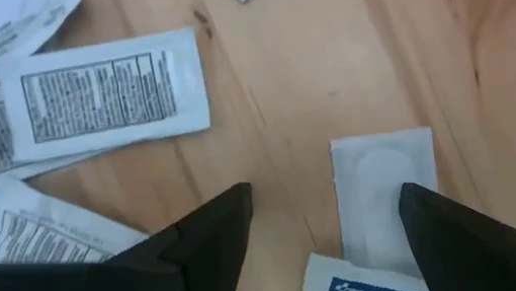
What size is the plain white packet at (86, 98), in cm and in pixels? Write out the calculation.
Physical span ≈ 5.2 cm
Edges: (7, 113), (202, 78)
Apparent span = √((202 − 7)² + (113 − 78)²) = 198 px
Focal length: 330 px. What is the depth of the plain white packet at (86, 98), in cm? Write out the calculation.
Distance = focal length × physical span ÷ apparent span = 330 × 5.2 ÷ 198 = 8.7 cm
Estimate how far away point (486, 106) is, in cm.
9.3
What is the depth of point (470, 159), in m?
0.094
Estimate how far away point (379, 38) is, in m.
0.091
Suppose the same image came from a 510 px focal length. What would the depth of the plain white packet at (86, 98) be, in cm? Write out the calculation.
Distance = focal length × physical span ÷ apparent span = 510 × 5.2 ÷ 198 = 13.4 cm
